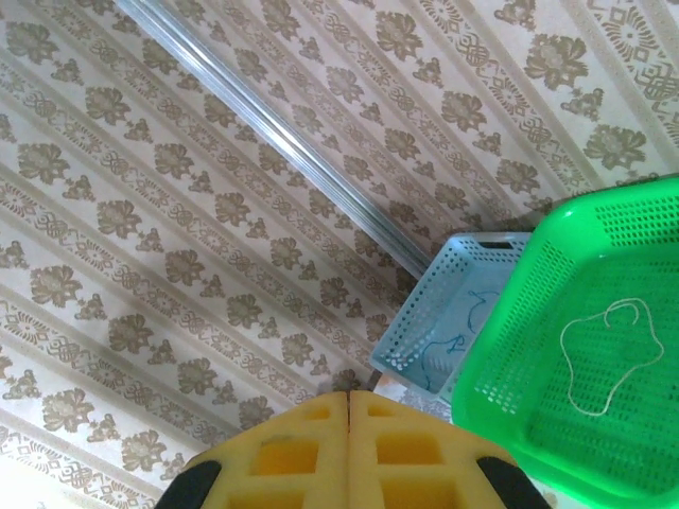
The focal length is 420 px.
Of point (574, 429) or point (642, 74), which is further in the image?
point (574, 429)

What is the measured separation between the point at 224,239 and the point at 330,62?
1.200ft

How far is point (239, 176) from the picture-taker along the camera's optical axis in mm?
803

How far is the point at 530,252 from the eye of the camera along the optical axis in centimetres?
58.2

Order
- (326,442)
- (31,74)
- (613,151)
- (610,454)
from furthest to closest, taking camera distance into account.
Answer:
1. (31,74)
2. (613,151)
3. (610,454)
4. (326,442)

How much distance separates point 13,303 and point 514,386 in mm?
731

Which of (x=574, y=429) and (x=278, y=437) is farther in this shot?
(x=574, y=429)

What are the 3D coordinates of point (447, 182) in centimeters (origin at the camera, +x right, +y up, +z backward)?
(18.2, 12.4, -72.1)

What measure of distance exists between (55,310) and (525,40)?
2.465ft

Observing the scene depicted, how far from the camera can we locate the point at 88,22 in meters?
0.699

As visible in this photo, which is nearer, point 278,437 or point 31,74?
point 278,437

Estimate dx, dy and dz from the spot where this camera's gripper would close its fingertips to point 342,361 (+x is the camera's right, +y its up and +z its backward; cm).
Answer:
(-0.2, -18.9, -77.9)

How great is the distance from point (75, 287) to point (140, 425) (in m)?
0.250

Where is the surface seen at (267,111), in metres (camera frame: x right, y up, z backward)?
(-0.146, 0.278, -0.808)

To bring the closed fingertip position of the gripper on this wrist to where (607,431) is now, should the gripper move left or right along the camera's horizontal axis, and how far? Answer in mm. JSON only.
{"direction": "right", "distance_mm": 288}

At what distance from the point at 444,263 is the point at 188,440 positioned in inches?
22.07

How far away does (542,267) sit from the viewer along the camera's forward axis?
584mm

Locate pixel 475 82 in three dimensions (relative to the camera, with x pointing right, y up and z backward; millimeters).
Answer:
(172, 222, -531)

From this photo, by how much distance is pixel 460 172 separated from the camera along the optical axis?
68.0 cm

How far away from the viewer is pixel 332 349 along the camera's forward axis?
0.864m

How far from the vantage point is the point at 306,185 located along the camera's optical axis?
2.854ft

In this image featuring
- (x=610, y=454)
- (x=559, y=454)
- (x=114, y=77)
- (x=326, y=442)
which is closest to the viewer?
(x=326, y=442)

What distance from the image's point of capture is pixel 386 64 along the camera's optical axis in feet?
1.909

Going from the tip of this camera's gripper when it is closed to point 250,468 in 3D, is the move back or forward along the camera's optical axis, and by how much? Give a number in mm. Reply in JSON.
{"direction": "back", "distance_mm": 30}

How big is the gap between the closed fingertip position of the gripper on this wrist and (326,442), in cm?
2.5

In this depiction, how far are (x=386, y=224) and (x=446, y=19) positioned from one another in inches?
19.18

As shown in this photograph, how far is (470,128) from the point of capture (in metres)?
0.597
